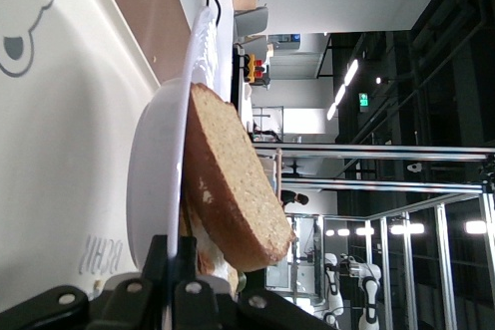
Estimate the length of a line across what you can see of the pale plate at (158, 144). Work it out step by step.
Real span ≈ 13.6 cm
Opposite edges: (136, 264), (204, 7)
Span in the image = sqrt((204 - 136)^2 + (264 - 7)^2) = 266 px
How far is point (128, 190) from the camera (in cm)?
16.9
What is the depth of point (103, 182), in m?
0.33
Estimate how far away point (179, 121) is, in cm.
15.8
